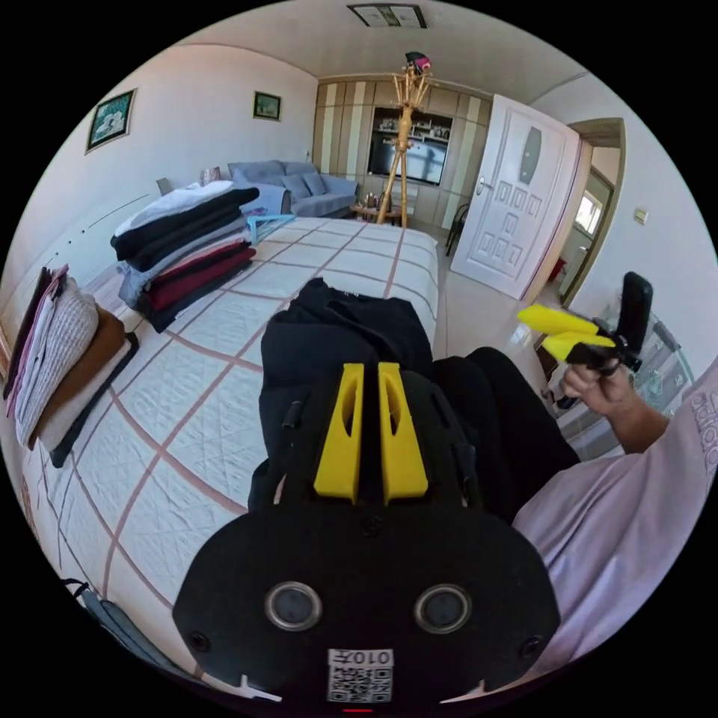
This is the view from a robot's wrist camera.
Where along the depth axis is pixel column 352, row 245, counting from the camera in metres? 0.71 metres
From this vantage point, how far off is pixel column 363, row 252 in metres? 0.67 metres
Quick check: how far is pixel column 352, row 245 from pixel column 509, row 271 in metres? 2.23 metres
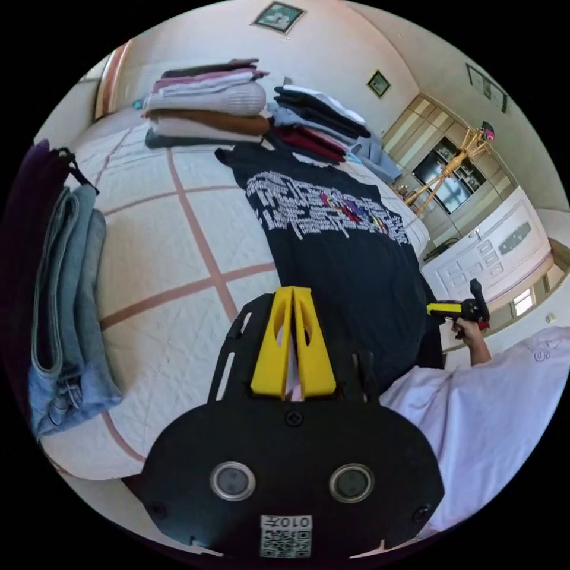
Where along the depth axis is pixel column 247, row 367, counting from the camera in metres? 0.07 metres
From this vantage point, how far off is pixel column 365, row 341 in metres? 0.26 metres
Quick check: how far is pixel column 247, row 367 from pixel column 408, row 355 in metres? 0.40 metres
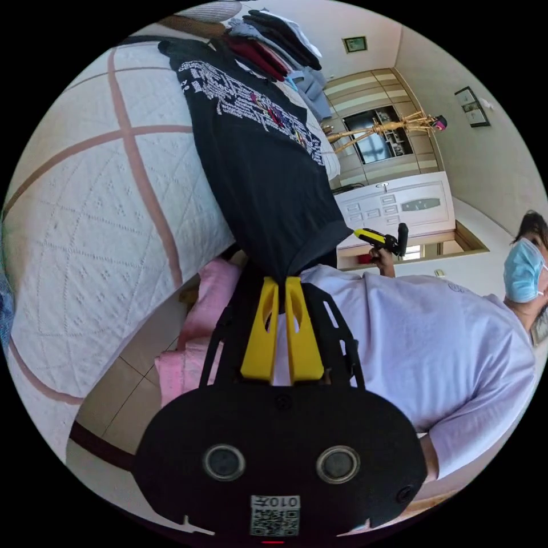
Where along the depth axis is pixel column 399, row 203, counting from the camera in metres? 1.94 metres
From this vantage point, how far off is pixel column 350, row 218 in metres? 2.49 metres
Quick check: how far is pixel column 192, row 246 from pixel column 188, row 274 in metres? 0.04 metres
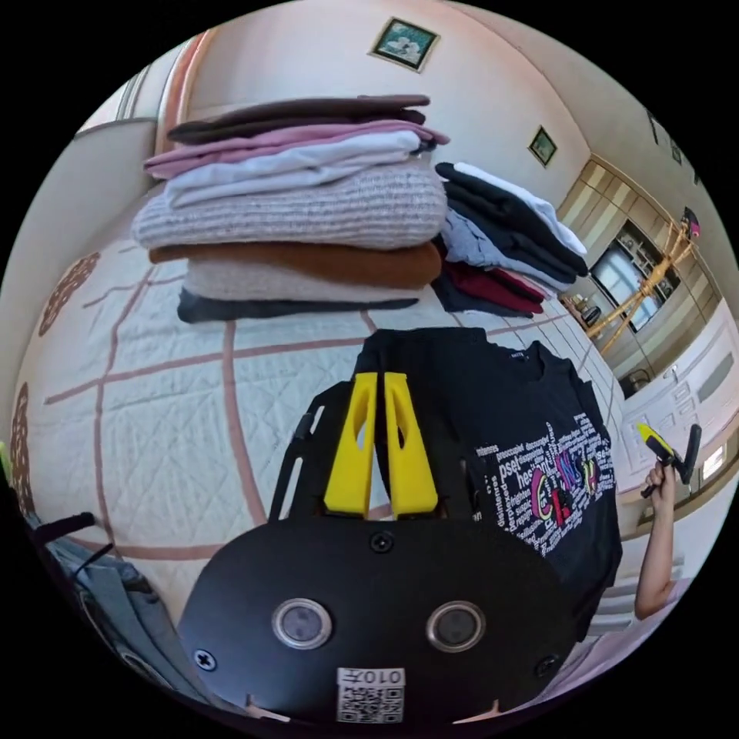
Where along the depth axis is pixel column 315, row 489, counting from the camera in metres? 0.06 metres
From this vantage point, how far off is pixel column 318, row 246 in metres? 0.20 metres
Quick check: how far is pixel column 315, row 489 from pixel column 228, row 218 in metres? 0.21 metres
